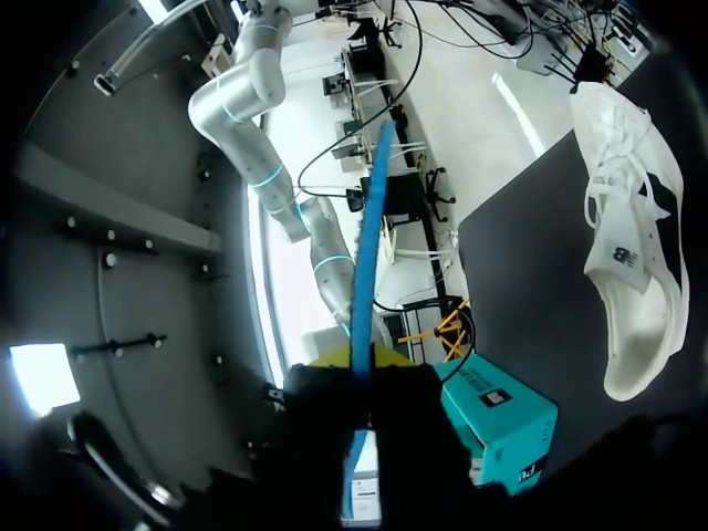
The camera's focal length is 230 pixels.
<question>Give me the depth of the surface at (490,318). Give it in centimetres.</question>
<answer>Around 51.8 centimetres</answer>
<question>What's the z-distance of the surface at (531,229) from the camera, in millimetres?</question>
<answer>Around 316 millimetres</answer>
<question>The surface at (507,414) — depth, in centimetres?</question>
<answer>Around 28.2 centimetres</answer>
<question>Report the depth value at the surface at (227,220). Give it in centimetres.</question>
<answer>Around 315.2 centimetres</answer>
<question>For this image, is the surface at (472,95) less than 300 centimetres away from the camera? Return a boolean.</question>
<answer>True</answer>
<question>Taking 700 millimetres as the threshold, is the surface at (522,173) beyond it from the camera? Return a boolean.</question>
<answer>False</answer>
